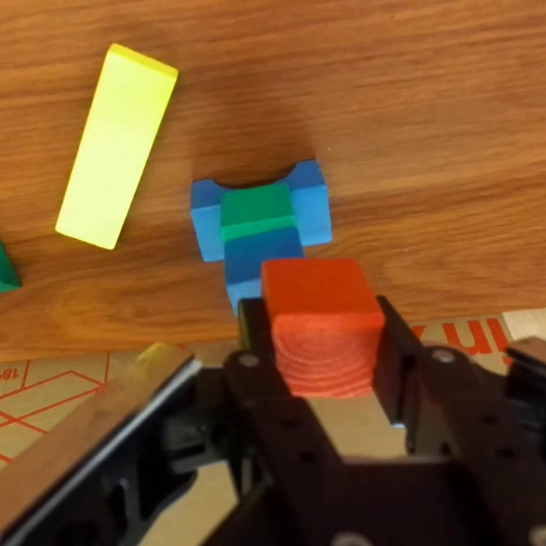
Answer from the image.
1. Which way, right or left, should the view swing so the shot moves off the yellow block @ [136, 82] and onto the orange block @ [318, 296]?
right
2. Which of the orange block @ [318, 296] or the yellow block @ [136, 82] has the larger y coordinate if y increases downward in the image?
the orange block
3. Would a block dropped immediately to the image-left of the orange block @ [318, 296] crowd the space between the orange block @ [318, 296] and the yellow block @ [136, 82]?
yes
